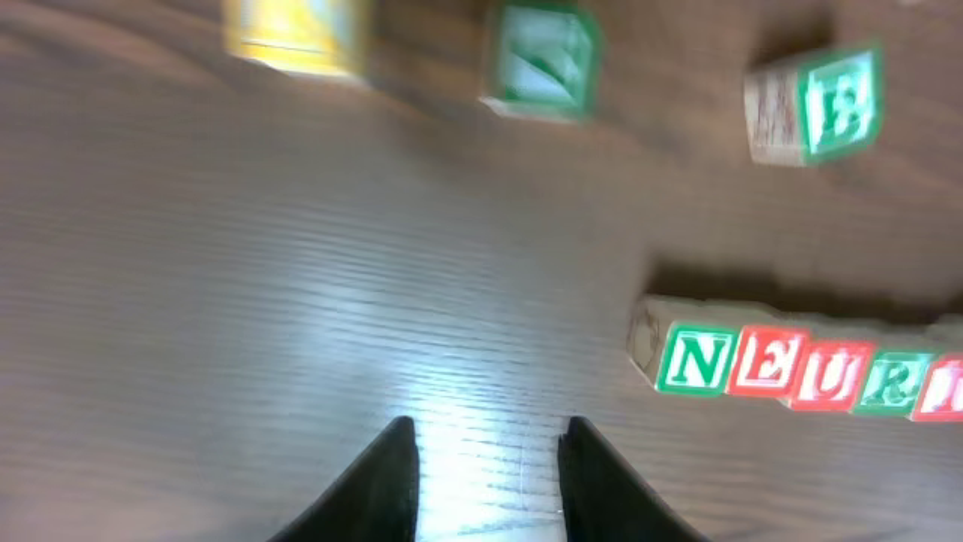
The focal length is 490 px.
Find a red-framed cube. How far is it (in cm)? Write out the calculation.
Pixel: (771, 348)
Edge pixels: (759, 397), (777, 327)
Apparent size = √((777 − 759)² + (397 − 327)²) = 72 px
Real size ≈ 3.1 cm
Depth = focal length × real size / apparent size = 490 × 3.1 / 72 = 21.1 cm
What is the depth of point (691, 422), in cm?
23.8
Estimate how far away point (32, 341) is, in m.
0.191
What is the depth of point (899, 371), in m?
0.206
